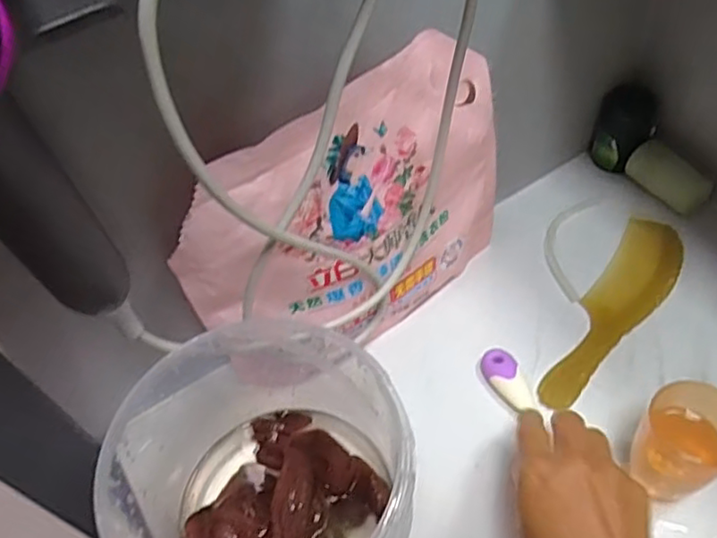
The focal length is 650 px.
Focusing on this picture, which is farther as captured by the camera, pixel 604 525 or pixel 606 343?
pixel 606 343

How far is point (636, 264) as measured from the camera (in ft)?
1.789

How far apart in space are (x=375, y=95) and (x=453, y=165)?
99mm

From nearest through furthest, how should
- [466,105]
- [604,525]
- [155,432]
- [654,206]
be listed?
[604,525], [466,105], [155,432], [654,206]

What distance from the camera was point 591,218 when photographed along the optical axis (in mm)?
581

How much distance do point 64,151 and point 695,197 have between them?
0.503 meters

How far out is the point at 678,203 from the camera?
0.566m

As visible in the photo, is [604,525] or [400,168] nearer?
[604,525]

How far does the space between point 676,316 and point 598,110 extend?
0.674 ft

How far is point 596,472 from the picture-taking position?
343 millimetres

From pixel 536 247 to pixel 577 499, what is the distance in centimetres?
27.4

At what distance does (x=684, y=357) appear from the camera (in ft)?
1.625

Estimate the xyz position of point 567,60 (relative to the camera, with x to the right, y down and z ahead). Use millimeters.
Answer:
(174, -174, 541)

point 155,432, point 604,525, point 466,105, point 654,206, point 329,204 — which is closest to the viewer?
point 604,525

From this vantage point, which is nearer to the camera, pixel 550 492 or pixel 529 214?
pixel 550 492

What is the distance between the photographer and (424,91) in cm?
41.2

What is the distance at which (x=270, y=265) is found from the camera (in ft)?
1.332

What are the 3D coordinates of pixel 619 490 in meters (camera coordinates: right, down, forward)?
(0.137, 0.116, 0.340)

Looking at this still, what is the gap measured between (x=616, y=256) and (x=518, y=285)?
0.089 m

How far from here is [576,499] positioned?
1.094 feet

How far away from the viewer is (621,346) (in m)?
0.502

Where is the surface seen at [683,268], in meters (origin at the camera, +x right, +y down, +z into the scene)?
(0.271, 0.000, 0.540)

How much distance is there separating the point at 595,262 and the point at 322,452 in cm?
28.8
